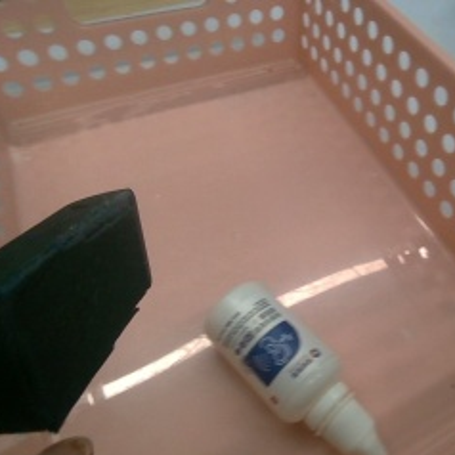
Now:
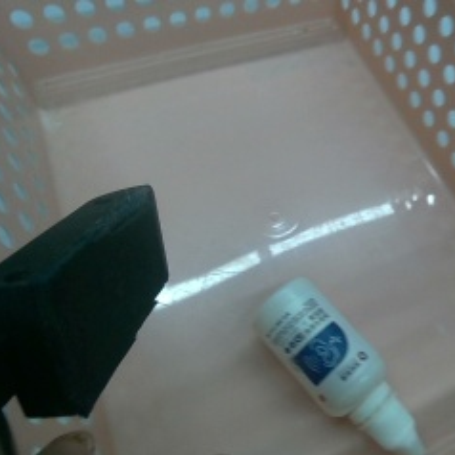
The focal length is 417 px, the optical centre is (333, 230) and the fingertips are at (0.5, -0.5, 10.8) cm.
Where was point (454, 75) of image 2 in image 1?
[416, 105]
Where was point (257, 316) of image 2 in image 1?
[207, 320]
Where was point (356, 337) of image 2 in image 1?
[311, 337]
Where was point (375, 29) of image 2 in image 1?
[342, 72]
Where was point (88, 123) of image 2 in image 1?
[59, 157]
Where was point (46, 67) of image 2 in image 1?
[20, 109]
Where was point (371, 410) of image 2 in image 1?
[326, 410]
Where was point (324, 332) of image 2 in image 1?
[274, 329]
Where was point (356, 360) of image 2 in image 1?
[308, 357]
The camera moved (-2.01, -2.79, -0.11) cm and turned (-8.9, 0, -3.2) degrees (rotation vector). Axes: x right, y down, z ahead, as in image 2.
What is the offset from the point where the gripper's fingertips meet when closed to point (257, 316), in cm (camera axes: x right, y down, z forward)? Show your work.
Same point in image 1: (207, 320)
Lens distortion: small
Without the rotation = (207, 320) rotated by (8.9, 0, 3.2) degrees = (207, 247)
Parallax in y = 247 − 316 = -69 px
Pixels from centre = 247 − 230 = 17 px
Depth = (focal length × move down − pixels from centre × move ahead) / parallax = (417 × (-2.79) − 17 × (-0.11)) / (-69) = (-1163.43 − (-1.87)) / (-69) = -1161.56 / (-69) = 16.8 cm
Right of the camera = (x − centre x) × depth / focal length = (257 − 333) × 16.8 / 417 = -3.1 cm
Down from the camera = (y − centre y) × depth / focal length = (316 − 230) × 16.8 / 417 = 3.5 cm
From the fingertips = (right, down, depth) − fingertips = (-3.1, 3.5, 16.8) − (0.5, -0.5, 10.8) = (-3.6, 4.0, 6.0) cm
Is that point where the fingertips would close? no
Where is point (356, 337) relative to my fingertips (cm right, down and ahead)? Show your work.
Same point in image 1: (311, 337)
Lens distortion: small
Without the rotation = (311, 337) rotated by (8.9, 0, 3.2) degrees = (308, 269)
Parallax in y = 269 − 337 = -68 px
Pixels from centre = 269 − 230 = 39 px
Depth = (focal length × move down − pixels from centre × move ahead) / parallax = (417 × (-2.79) − 39 × (-0.11)) / (-68) = (-1163.43 − (-4.29)) / (-68) = -1159.14 / (-68) = 17.0 cm
Right of the camera = (x − centre x) × depth / focal length = (356 − 333) × 17.0 / 417 = 0.9 cm
Down from the camera = (y − centre y) × depth / focal length = (337 − 230) × 17.0 / 417 = 4.4 cm
From the fingertips = (right, down, depth) − fingertips = (0.9, 4.4, 17.0) − (0.5, -0.5, 10.8) = (0.4, 4.9, 6.2) cm
Is that point where the fingertips would close? no
